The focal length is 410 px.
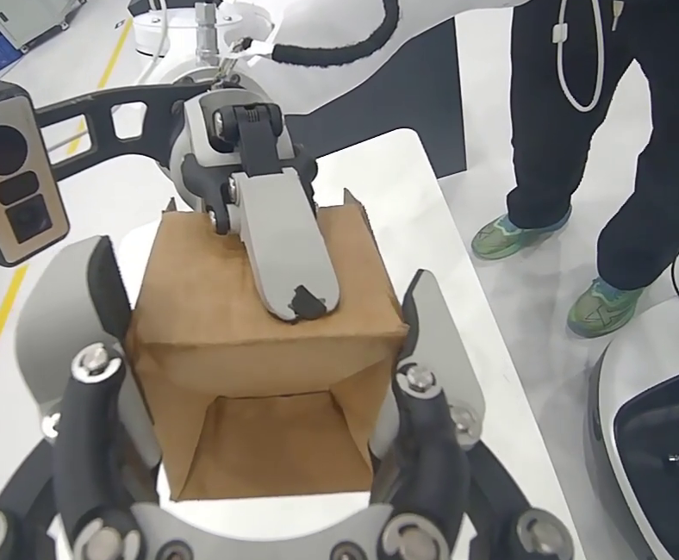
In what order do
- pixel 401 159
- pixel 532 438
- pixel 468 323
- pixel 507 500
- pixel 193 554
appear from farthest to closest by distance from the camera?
pixel 401 159 > pixel 468 323 > pixel 532 438 > pixel 507 500 > pixel 193 554

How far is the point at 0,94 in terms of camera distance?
120mm

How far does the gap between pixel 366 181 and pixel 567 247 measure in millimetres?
871

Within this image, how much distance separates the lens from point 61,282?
0.283ft

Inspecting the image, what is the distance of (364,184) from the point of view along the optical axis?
0.651m

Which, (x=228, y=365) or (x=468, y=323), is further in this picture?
(x=468, y=323)

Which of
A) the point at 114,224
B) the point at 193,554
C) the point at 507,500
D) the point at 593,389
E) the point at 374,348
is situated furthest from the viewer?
the point at 114,224

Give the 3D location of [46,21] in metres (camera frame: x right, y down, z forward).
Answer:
(-3.145, -2.840, 3.855)

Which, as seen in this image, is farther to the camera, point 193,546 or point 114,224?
point 114,224

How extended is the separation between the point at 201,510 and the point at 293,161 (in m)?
0.464

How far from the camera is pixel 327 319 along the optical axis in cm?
10.8

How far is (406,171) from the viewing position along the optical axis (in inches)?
25.24

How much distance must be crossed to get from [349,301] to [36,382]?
0.078m

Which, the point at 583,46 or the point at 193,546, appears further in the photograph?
the point at 583,46

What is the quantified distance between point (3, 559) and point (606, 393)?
92.4 cm

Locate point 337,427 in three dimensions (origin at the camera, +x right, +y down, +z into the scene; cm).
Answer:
(-0.1, 4.9, 13.9)

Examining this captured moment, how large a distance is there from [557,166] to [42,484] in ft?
3.777

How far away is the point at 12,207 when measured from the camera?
0.138 metres

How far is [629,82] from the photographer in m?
1.518

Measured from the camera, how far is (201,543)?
0.195 ft

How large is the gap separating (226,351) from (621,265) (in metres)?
1.127

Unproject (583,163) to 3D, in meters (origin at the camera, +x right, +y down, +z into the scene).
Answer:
(0.575, -0.277, 1.057)

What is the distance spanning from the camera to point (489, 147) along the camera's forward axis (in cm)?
154.8
